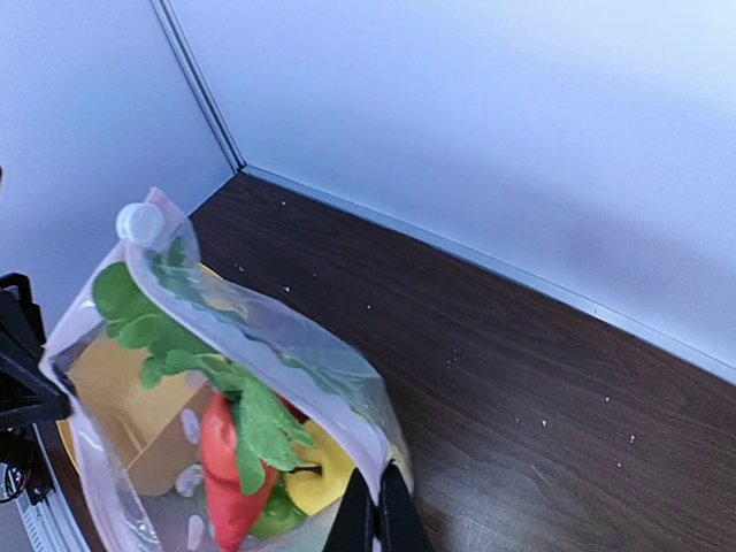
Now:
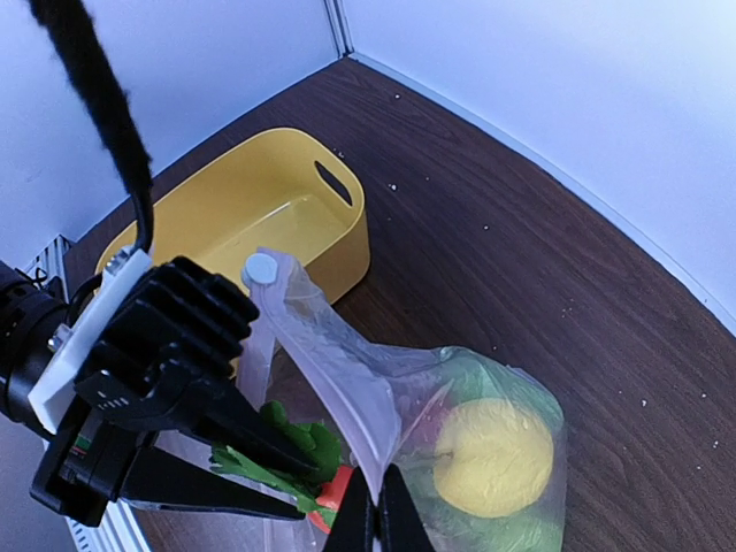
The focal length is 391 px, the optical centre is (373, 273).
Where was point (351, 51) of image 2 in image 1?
[243, 165]
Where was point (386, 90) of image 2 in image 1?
[274, 198]
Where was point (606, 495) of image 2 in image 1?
[526, 512]
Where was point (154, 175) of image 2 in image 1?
hidden
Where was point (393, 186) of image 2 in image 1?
[287, 288]
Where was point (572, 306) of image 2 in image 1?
[456, 356]
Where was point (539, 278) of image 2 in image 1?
[422, 340]
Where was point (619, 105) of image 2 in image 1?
[458, 166]
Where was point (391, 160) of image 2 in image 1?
[283, 265]
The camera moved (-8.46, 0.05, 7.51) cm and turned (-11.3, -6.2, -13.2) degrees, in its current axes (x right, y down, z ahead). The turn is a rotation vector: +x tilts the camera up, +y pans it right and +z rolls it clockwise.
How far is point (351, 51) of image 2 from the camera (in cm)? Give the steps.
Same point in image 1: (243, 165)
Lens distortion: too large to triangulate
Depth by eye ≈ 75.1 cm
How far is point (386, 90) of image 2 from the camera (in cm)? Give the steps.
Same point in image 1: (274, 198)
Lens distortion: too large to triangulate
Depth by eye ≈ 64.2 cm
